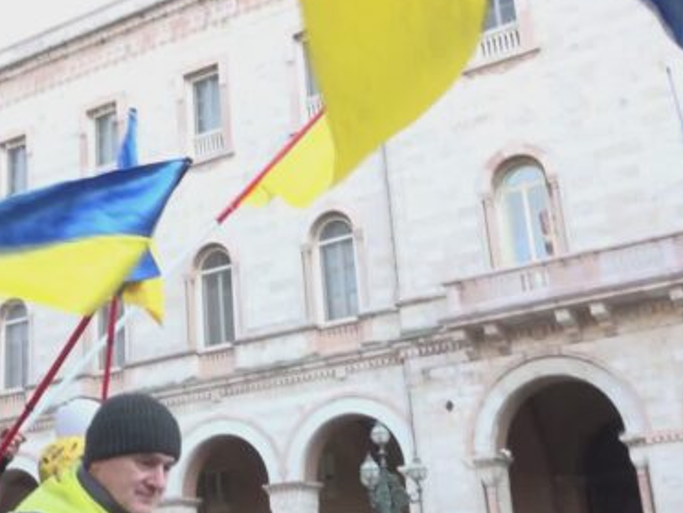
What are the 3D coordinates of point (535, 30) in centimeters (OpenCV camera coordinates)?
(337, -398, 1926)

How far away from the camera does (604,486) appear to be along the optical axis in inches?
833

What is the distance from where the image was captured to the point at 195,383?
21003 mm

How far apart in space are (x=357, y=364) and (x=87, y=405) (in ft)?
50.3

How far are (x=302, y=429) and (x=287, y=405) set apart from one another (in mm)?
581

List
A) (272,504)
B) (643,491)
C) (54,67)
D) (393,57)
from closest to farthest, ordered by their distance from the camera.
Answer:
(393,57)
(643,491)
(272,504)
(54,67)

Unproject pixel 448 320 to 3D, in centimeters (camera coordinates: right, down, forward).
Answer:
(177, 108, 1828)

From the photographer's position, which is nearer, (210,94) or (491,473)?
(491,473)

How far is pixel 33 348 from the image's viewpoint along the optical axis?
23.2m

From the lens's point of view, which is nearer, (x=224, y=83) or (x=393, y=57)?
(x=393, y=57)

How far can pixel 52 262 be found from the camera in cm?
399

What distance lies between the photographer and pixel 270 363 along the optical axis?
20335 millimetres

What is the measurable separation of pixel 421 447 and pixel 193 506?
5.43 metres

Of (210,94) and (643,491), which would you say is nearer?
(643,491)

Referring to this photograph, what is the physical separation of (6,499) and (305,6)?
25056 millimetres

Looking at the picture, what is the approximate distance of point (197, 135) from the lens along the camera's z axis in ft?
74.2

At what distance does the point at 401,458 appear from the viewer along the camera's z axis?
20351 mm

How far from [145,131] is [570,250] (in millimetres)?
9704

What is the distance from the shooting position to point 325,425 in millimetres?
19774

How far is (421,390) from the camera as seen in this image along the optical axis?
61.5 feet

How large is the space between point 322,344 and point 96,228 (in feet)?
52.9

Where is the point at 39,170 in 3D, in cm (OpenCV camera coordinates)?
(-706, -202, 2429)

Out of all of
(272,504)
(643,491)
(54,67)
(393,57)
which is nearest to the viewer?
(393,57)
